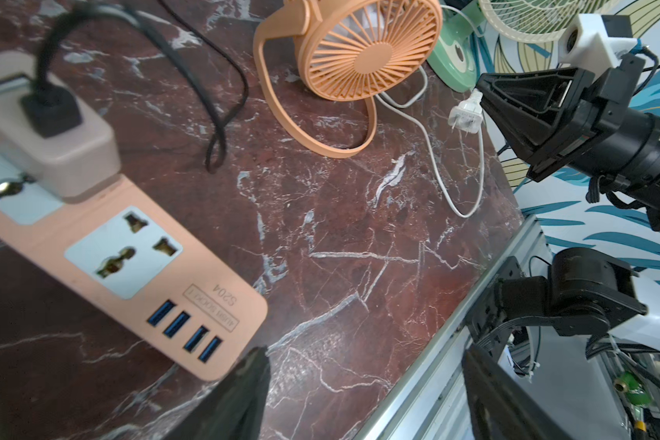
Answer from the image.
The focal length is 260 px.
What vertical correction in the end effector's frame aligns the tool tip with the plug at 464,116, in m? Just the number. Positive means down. -0.051
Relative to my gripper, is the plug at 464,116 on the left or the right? right
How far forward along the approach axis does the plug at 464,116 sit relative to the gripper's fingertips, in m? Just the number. 0.193
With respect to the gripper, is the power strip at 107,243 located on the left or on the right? left
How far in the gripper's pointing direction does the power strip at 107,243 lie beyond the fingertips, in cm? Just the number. 4.6
